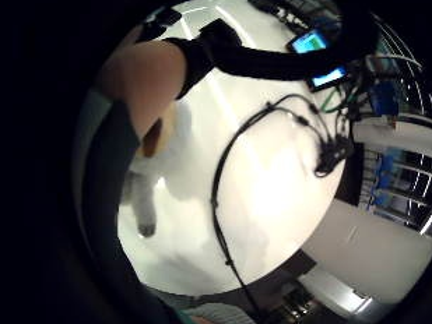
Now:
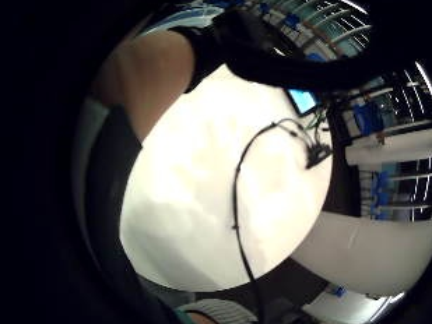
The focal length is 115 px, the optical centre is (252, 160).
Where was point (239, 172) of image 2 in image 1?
[212, 199]
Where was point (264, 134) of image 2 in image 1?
[253, 128]
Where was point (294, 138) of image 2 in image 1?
[304, 128]
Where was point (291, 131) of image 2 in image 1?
[300, 118]
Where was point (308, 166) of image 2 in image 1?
[319, 169]
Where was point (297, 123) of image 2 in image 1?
[307, 102]
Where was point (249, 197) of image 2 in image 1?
[232, 226]
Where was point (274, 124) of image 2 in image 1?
[271, 108]
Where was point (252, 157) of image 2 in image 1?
[231, 172]
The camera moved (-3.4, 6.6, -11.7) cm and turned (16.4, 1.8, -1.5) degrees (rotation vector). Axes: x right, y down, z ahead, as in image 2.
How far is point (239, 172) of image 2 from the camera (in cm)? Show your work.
Same point in image 1: (212, 199)
Lens distortion: small
Corrected for the turn = (212, 199) rotated by (-16.4, -1.8, 1.5) degrees = (200, 240)
Parallax in y = 240 - 172 = 68 px
Pixels from centre = 240 - 160 = 80 px
Depth = (focal length * move down - pixels from centre * move ahead) / parallax = (115 * 6.6 - 80 * (-11.7)) / 68 = (759 - (-936)) / 68 = 1695 / 68 = 24.9 cm
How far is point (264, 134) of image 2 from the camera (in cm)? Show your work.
Same point in image 1: (253, 128)
Lens distortion: small
Corrected for the turn = (253, 128) rotated by (-16.4, -1.8, 1.5) degrees = (250, 162)
Parallax in y = 162 - 134 = 28 px
Pixels from centre = 162 - 160 = 2 px
Depth = (focal length * move down - pixels from centre * move ahead) / parallax = (115 * 6.6 - 2 * (-11.7)) / 28 = (759 - (-23.4)) / 28 = 782.4 / 28 = 27.9 cm
